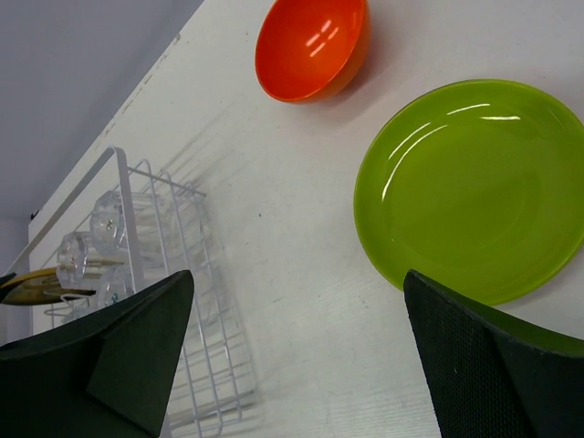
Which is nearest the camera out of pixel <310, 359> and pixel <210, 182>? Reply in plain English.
The nearer one is pixel <310, 359>.

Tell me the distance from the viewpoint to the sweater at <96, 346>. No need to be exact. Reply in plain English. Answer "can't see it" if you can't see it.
can't see it

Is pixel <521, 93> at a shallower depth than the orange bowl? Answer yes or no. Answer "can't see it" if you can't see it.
Yes

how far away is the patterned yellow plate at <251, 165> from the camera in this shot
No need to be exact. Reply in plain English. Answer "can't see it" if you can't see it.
can't see it

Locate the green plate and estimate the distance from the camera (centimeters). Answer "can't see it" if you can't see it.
<474, 182>, 25 centimeters

